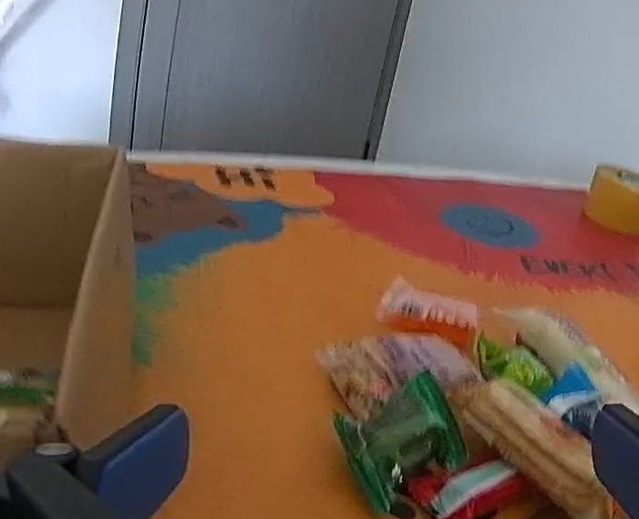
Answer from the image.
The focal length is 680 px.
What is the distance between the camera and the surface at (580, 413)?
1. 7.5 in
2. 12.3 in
2. 12.3 in
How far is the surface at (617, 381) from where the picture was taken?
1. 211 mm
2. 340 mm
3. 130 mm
2. 340 mm
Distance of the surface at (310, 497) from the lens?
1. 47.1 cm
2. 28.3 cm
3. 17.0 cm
2. 28.3 cm
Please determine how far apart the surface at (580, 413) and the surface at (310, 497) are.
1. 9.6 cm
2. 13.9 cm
2. 13.9 cm
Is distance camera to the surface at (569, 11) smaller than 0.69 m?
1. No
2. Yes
1. No
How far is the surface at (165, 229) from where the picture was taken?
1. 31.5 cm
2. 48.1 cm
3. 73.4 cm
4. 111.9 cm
2. 48.1 cm
